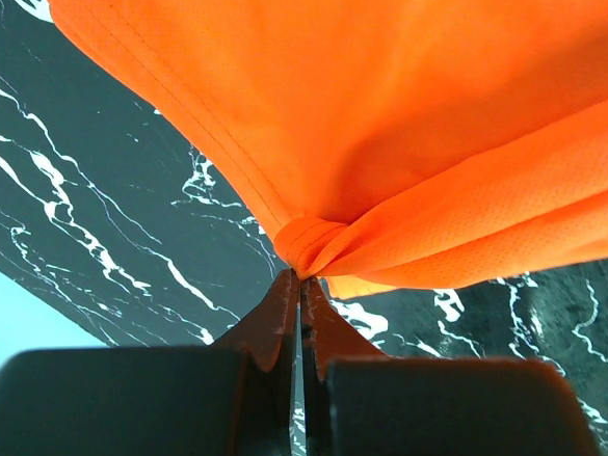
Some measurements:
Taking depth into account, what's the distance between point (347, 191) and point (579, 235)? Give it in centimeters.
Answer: Around 8.1 cm.
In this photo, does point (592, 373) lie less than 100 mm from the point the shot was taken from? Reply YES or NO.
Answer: NO.
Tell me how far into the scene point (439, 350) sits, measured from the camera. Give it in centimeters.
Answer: Around 24.9 cm.
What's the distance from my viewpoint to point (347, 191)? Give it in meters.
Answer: Around 0.160 m.
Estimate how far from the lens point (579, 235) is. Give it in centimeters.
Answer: Around 13.3 cm.
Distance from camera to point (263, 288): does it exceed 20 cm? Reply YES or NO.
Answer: YES.
